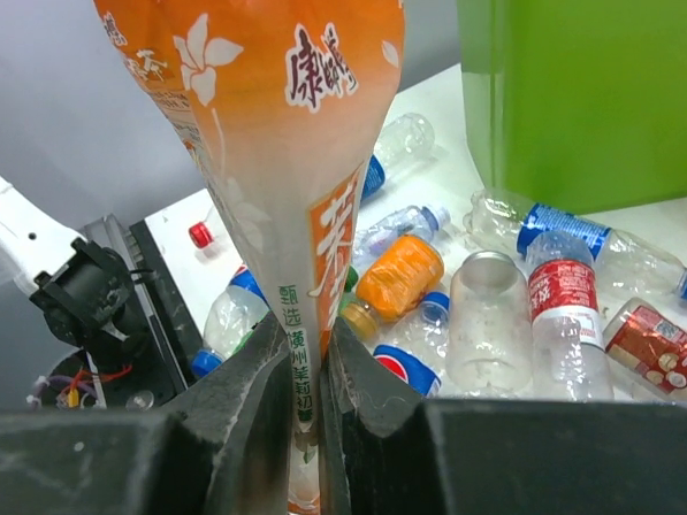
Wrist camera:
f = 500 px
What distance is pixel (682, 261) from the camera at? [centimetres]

52.7 centimetres

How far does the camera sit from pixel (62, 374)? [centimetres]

55.6 centimetres

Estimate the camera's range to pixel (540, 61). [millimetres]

458 millimetres

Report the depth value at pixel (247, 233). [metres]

0.089 metres

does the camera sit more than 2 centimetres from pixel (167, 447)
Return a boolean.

true

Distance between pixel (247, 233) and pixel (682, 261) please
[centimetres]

56.9 centimetres

